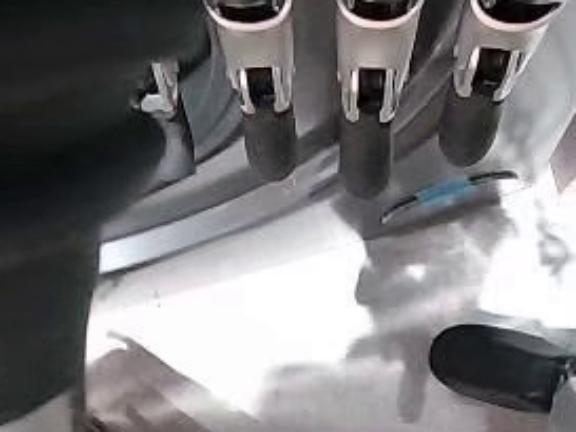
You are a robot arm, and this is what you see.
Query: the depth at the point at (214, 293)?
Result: 25.6 inches
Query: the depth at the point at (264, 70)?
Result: 5.9 inches
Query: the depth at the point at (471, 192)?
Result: 24.6 inches
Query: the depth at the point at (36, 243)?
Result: 2.5 inches
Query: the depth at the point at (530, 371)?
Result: 20.6 inches
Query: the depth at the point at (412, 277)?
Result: 24.5 inches
